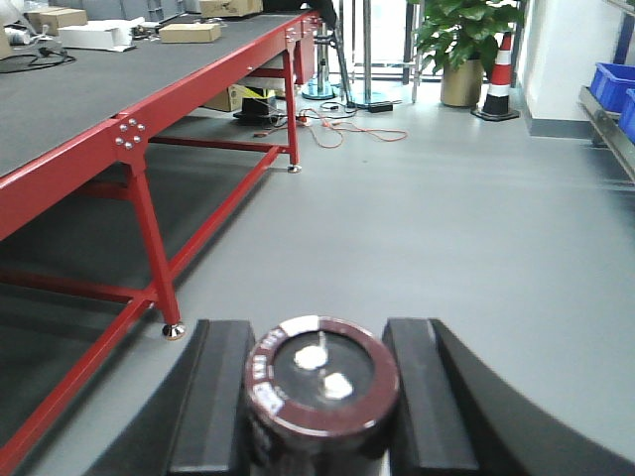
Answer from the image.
Length of the straight line joining the surface at [119, 191] and the surface at [374, 148]? Answer in a sentence.
The distance is about 1.79 m.

quick q: the surface at [329, 386] under 0.04 m from the cam? Reply YES or NO.
NO.

Please tell me the depth of the surface at [355, 454] as seen from the camera. Tell me briefly.
0.09 m from the camera.

What's the range from the camera to the surface at [615, 369]? Tell me briefly.
About 1.45 m.

Is the surface at [119, 191] or the surface at [374, 148] the nearer one? Answer in a sentence.
The surface at [119, 191] is the nearer one.

How far from the camera would you say the surface at [578, 444] is? Answer in a sentence.
It's roughly 0.07 m from the lens.

Quick one: depth of the surface at [344, 168]? Tell me briefly.
About 2.69 m.

